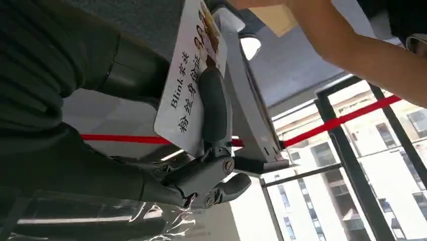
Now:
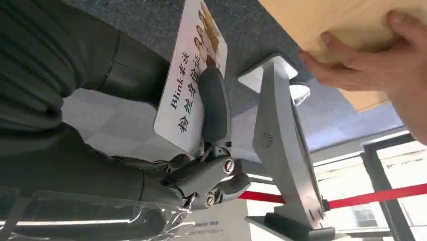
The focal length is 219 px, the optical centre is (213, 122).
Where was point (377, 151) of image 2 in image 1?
[329, 96]
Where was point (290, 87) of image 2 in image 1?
[241, 41]
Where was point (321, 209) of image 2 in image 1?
[277, 147]
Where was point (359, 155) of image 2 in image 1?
[314, 103]
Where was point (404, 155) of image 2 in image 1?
[353, 98]
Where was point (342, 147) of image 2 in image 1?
[299, 97]
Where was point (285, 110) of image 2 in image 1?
[236, 62]
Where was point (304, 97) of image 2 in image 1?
[257, 50]
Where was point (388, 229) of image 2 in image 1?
[340, 160]
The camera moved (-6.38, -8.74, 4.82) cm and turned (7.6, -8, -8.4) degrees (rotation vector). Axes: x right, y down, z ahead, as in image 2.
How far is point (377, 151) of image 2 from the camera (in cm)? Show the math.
In image 1: (329, 96)
Lens distortion: small
Without the rotation = (329, 96) rotated by (-7.6, 8, 8.4) degrees = (372, 145)
Parallax in y = 145 - 151 = -6 px, too small to triangulate
Depth by eye ~ 314.6 cm
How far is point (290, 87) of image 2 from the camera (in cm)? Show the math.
In image 1: (241, 41)
Lens distortion: small
Without the rotation = (241, 41) rotated by (-7.6, 8, 8.4) degrees = (281, 78)
Parallax in x = 281 - 290 = -9 px, too small to triangulate
Depth by eye ~ 170.5 cm
